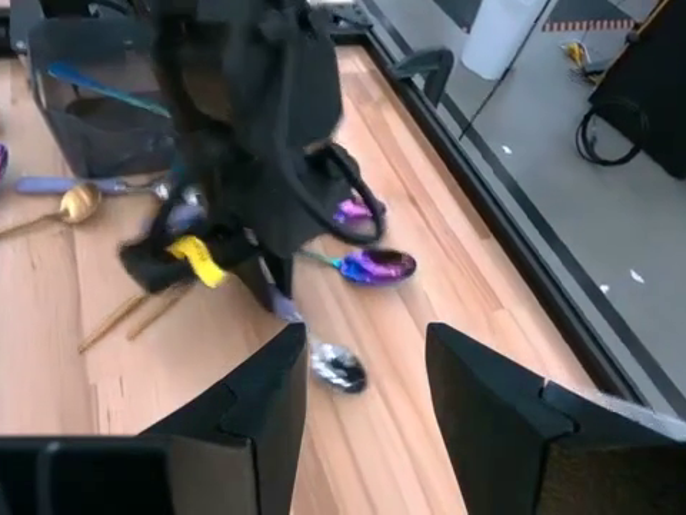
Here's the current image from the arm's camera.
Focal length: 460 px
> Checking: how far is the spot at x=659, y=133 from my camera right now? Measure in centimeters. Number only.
212.6
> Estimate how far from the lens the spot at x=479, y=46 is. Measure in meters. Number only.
2.362
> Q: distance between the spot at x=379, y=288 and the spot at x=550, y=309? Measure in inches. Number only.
6.5
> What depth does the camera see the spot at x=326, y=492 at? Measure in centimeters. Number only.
31.2
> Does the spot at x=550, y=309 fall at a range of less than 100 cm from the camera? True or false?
true
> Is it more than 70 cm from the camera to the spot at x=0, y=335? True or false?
false
